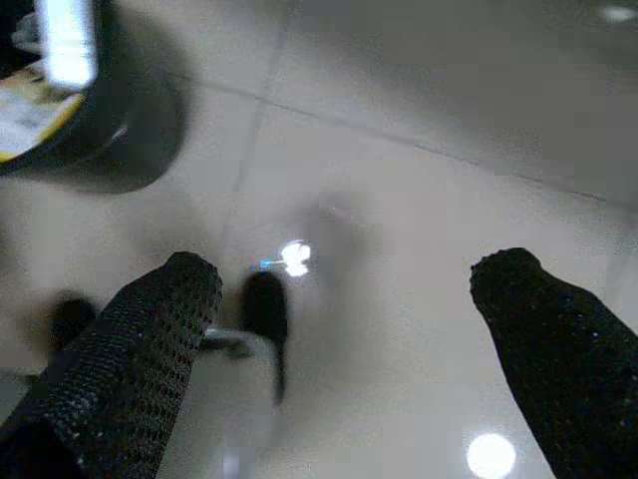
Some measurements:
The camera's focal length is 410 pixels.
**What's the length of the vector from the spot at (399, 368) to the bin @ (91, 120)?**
They're about 0.500 m apart.

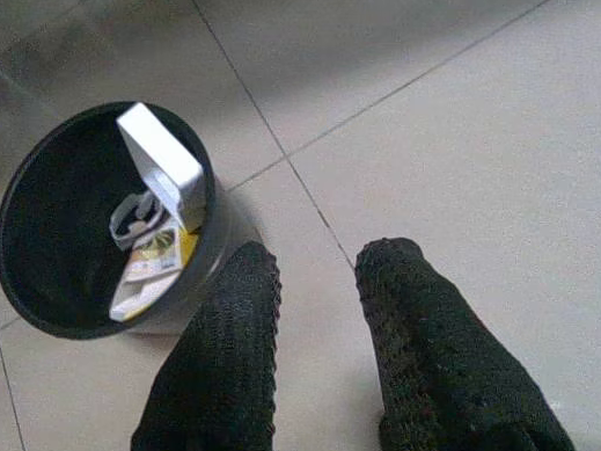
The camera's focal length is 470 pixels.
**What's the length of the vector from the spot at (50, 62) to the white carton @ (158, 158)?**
They're about 0.606 m apart.

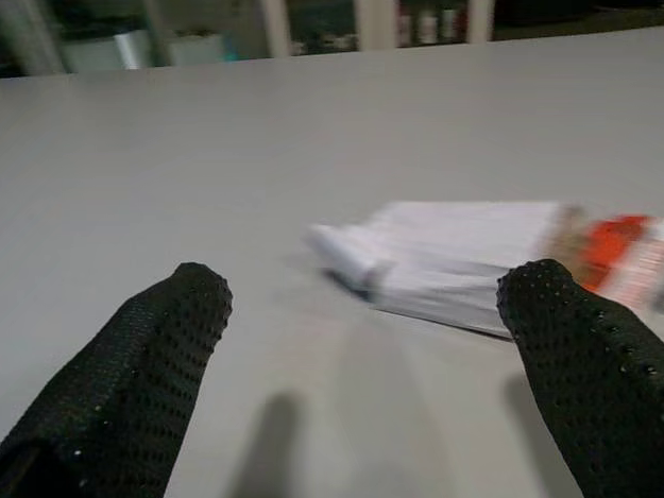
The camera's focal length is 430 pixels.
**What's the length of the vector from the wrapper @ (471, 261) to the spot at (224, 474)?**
They're about 0.103 m apart.

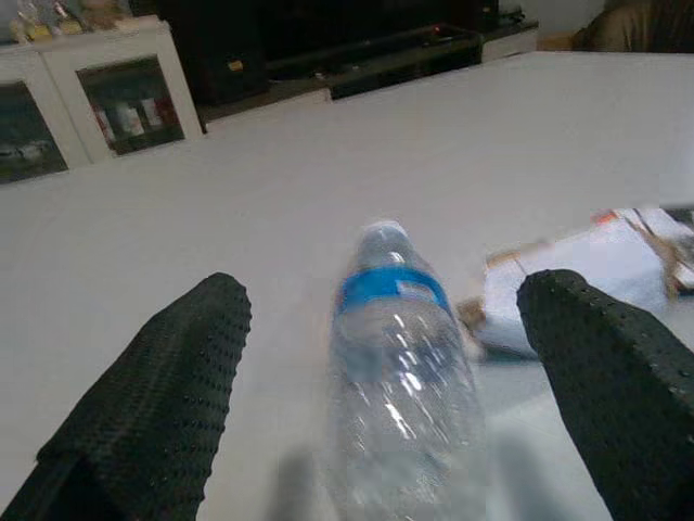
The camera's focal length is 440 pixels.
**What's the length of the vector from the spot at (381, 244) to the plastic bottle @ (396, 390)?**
They're about 0.105 m apart.

